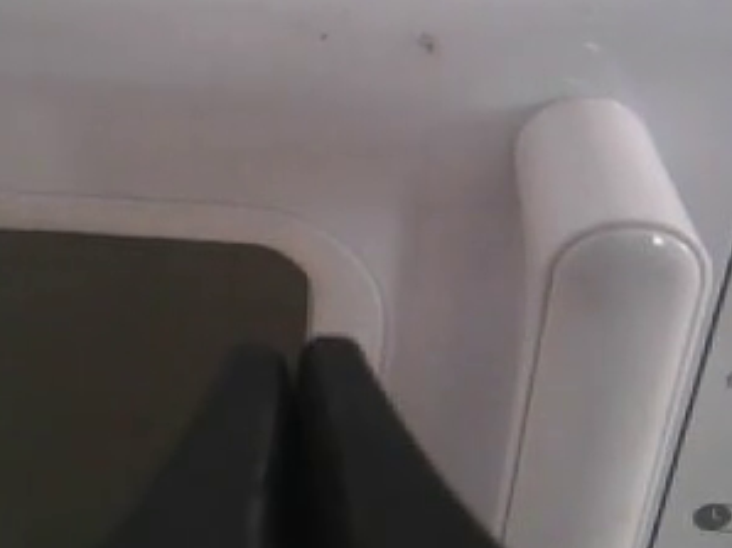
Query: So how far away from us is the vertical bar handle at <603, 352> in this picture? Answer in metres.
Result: Looks like 0.159 metres.
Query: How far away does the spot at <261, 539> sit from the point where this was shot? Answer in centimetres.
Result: 8.5 centimetres, roughly.
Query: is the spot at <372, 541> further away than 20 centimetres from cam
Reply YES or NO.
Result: NO
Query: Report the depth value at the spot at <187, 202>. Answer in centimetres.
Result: I'd estimate 18.6 centimetres.
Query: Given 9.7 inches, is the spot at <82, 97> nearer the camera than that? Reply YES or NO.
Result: YES
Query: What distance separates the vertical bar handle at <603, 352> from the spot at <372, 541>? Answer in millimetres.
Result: ~82 millimetres
